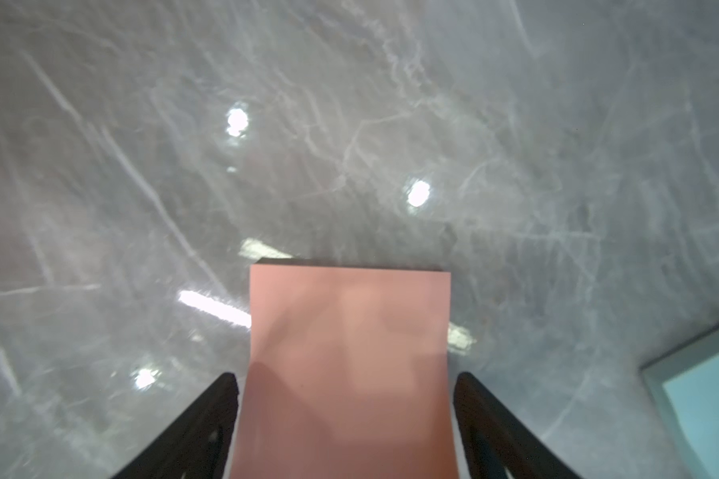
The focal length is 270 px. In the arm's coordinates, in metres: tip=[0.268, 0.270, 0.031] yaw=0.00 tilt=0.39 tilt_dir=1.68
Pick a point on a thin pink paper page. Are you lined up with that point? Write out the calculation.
Thin pink paper page: at (345, 411)
Where the gripper would land: (349, 374)
Gap right in the picture ≈ -0.001 m
Gap up in the picture ≈ -0.013 m
Picture right, in the arm's axes = (cos(yaw), sin(yaw)) = (cos(0.00), sin(0.00)) = (1.000, 0.000)
Picture up, in the arm's axes = (-sin(yaw), cos(yaw)) = (0.000, 1.000)
Move = gap right × picture right + gap up × picture up = -0.001 × (1.000, 0.000) + (-0.013) × (0.000, 1.000) = (-0.001, -0.013) m
Target = tip + move = (0.268, 0.270) + (-0.001, -0.013) = (0.267, 0.257) m
Distance to move = √((-0.001)² + (-0.013)²) = 0.013 m
Lined up (within 0.02 m)? 0.013 < 0.02, so yes
